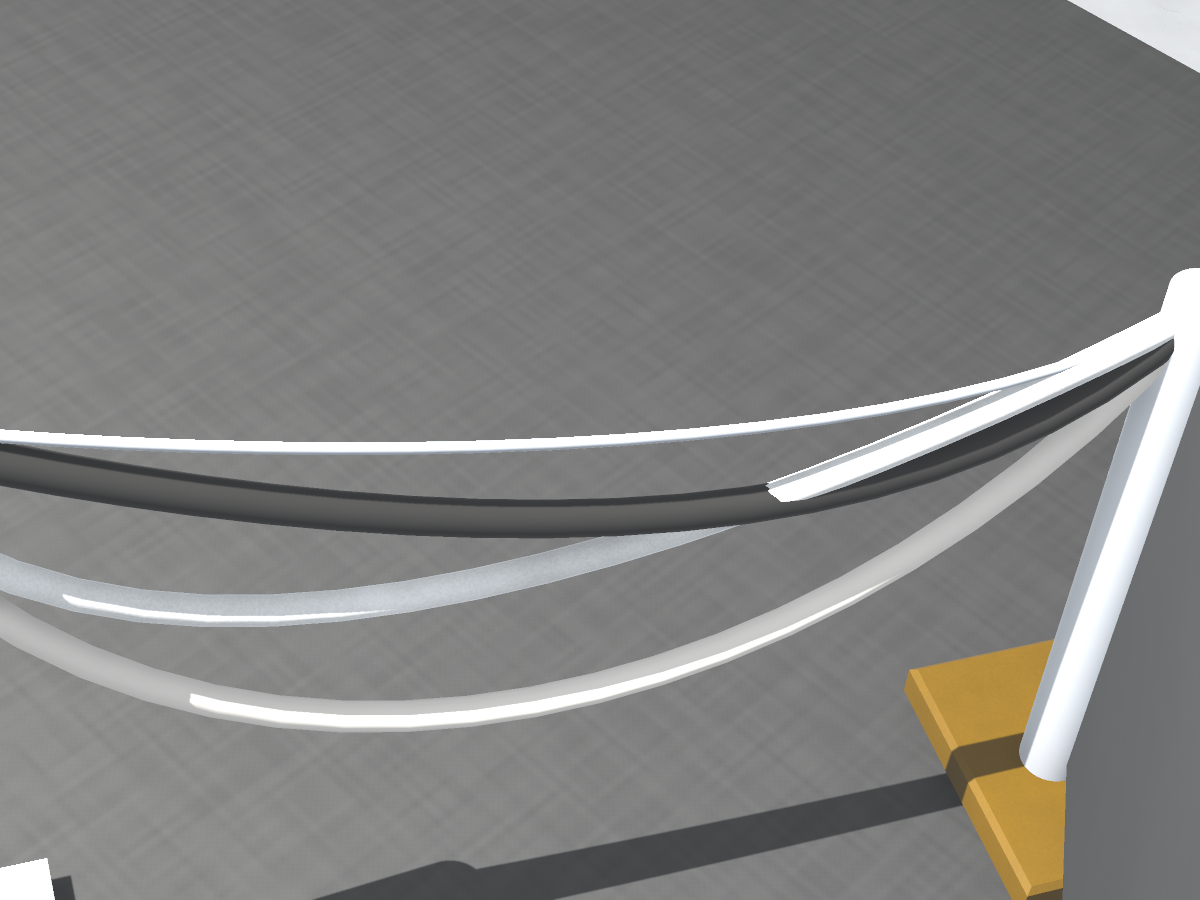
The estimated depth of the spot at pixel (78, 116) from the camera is 39.1 inches.
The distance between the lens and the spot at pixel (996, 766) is 29.9 inches.
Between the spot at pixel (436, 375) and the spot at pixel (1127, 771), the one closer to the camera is the spot at pixel (1127, 771).
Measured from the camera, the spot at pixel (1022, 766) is 29.9 inches away.
